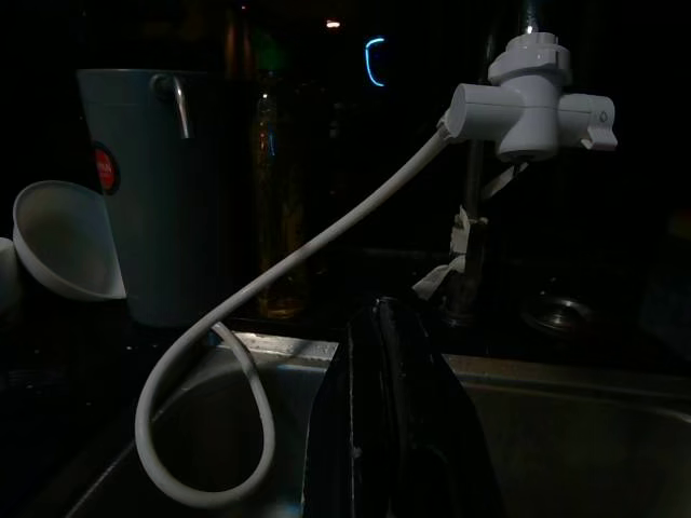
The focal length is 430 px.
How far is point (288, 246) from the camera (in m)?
0.422
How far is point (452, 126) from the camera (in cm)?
22.6
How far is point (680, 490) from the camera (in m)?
0.365
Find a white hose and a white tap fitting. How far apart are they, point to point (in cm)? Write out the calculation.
White hose: at (178, 491), depth ≈ 28.5 cm
White tap fitting: at (524, 113), depth ≈ 21.4 cm
Difference in the image plane ≈ 30.3 cm
Depth difference = 28.5 - 21.4 = 7.1 cm
Straight-line distance = √(difference in the image plane² + depth difference²) = √(30.3² + 7.1²) = 31.1 cm
